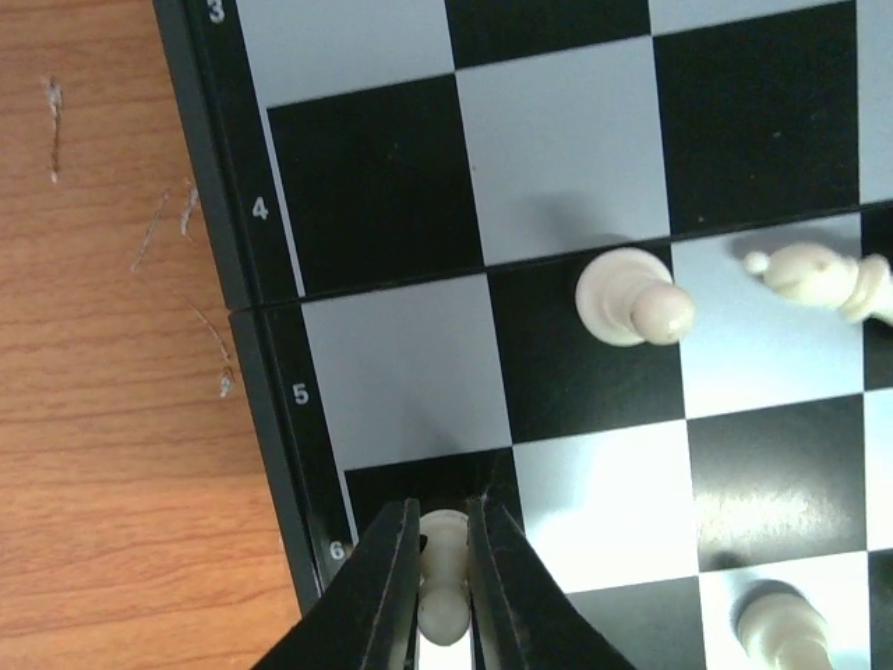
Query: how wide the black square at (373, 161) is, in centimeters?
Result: Roughly 3.1 centimeters.
